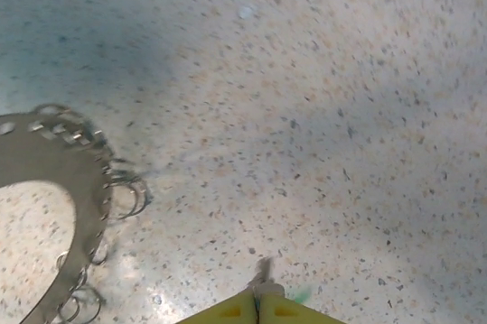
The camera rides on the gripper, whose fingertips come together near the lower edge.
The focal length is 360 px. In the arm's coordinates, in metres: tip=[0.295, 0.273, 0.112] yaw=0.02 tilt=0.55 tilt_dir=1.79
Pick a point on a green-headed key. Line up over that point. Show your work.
Green-headed key: pixel (262, 274)
Where the gripper would land: (280, 258)
Offset right in the picture: about -0.010 m
Offset up in the picture: about -0.009 m
Picture right, in the arm's axes = (cos(yaw), sin(yaw)) = (cos(0.02), sin(0.02)) = (1.000, 0.020)
Picture up, in the arm's axes = (-sin(yaw), cos(yaw)) = (-0.020, 1.000)
Move = offset right * picture right + offset up * picture up = -0.010 * (1.000, 0.020) + (-0.009) * (-0.020, 1.000) = (-0.010, -0.009) m
Goal = tip + move = (0.295, 0.273) + (-0.010, -0.009) = (0.285, 0.264) m
Length of the move = sqrt((-0.010)^2 + (-0.009)^2) = 0.013 m
Lined up to begin with (within 0.02 m)? 0.013 < 0.02, so yes
